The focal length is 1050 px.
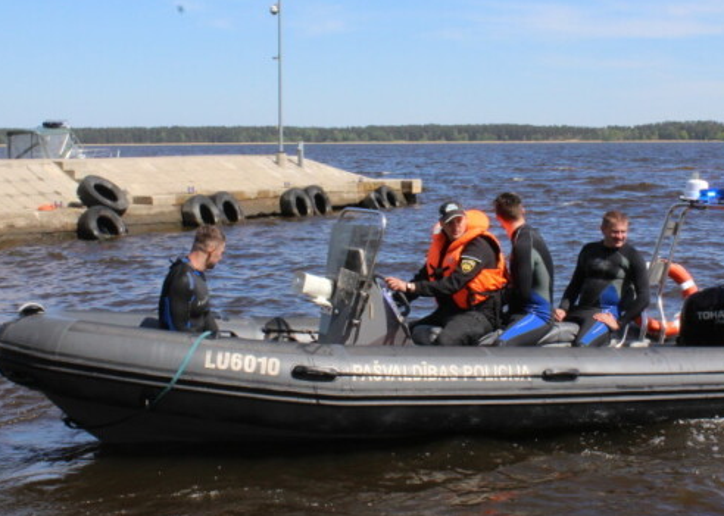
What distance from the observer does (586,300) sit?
7.28 m

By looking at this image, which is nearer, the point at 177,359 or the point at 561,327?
the point at 177,359

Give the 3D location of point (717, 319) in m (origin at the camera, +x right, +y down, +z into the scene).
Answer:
(2.49, 0.43, 7.27)

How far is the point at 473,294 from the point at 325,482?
158 cm

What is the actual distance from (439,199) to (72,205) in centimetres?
1400

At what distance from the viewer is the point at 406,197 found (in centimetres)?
2919

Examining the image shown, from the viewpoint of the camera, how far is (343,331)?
6616 millimetres

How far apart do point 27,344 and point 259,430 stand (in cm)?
141

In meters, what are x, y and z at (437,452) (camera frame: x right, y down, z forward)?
(0.47, 1.20, 6.48)

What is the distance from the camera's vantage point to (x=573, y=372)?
21.1 ft

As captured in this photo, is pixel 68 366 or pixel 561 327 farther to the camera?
pixel 561 327

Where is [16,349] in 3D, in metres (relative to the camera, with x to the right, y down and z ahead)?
(-1.96, 0.52, 6.08)

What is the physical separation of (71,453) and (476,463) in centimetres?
253

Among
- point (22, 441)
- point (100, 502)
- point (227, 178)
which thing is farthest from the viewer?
point (227, 178)

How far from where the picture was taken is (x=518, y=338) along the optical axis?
684cm

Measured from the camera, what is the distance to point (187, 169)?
26377 millimetres

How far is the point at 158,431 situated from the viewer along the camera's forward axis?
633 cm

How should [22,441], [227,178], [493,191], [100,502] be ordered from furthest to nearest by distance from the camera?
1. [493,191]
2. [227,178]
3. [22,441]
4. [100,502]

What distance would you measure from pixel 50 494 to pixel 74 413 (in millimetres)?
531

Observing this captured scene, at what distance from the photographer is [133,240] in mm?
18890

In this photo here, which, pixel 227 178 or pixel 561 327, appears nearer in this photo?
pixel 561 327

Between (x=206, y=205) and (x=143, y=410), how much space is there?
51.5 ft

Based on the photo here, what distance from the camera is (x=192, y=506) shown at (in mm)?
5704
